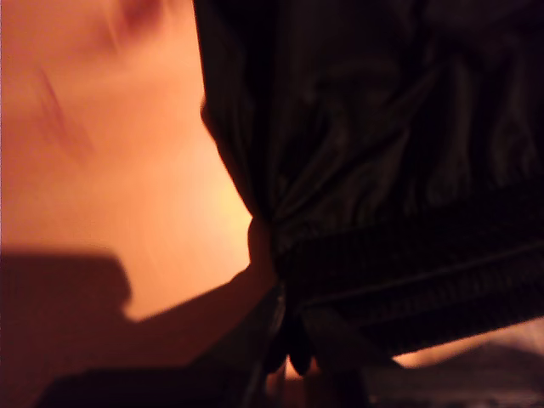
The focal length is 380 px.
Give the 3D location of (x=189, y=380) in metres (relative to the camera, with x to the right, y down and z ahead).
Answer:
(-0.013, 0.025, 0.056)

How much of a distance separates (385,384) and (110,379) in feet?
0.131

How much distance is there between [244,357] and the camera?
0.272 ft

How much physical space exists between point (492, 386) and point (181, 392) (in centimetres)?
4.3

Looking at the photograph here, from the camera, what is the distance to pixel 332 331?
0.094 m

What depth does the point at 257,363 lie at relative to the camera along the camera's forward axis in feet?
0.267

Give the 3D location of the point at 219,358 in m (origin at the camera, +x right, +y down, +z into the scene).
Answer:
(-0.013, 0.031, 0.083)

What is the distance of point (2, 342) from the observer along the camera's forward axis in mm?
161

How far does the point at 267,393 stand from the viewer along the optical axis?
9.1 centimetres

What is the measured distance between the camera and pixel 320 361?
8.5 centimetres

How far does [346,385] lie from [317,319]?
37 millimetres

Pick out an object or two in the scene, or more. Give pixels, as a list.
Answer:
- wooden table [101, 171]
- shorts [408, 171]

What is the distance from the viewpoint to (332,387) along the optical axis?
76 millimetres

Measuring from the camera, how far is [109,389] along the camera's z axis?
55 millimetres
